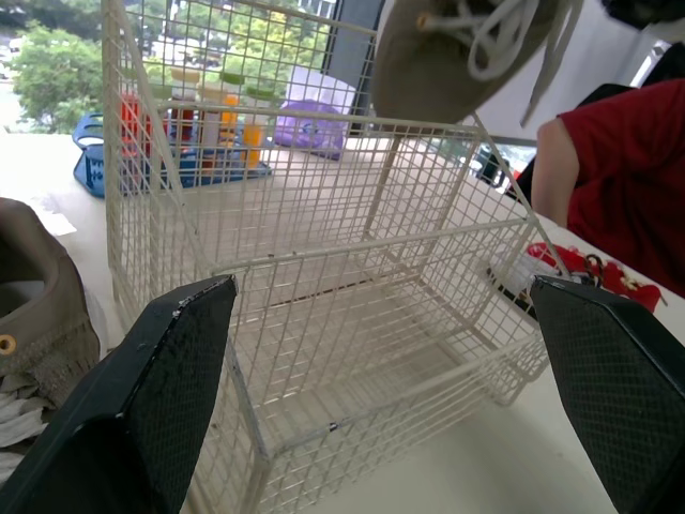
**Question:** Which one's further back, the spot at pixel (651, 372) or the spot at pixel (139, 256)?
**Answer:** spot at pixel (139, 256)

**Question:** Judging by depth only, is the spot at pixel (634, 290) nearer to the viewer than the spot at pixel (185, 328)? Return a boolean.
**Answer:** False

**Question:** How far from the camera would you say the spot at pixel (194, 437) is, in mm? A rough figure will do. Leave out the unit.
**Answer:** 73

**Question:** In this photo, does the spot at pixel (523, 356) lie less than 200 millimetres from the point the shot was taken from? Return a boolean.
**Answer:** False

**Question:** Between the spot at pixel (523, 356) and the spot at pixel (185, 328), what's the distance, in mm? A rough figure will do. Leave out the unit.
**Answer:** 281

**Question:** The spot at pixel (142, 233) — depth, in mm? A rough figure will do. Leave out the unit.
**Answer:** 226

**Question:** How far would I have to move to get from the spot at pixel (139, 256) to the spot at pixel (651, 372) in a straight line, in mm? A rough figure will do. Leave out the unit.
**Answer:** 241

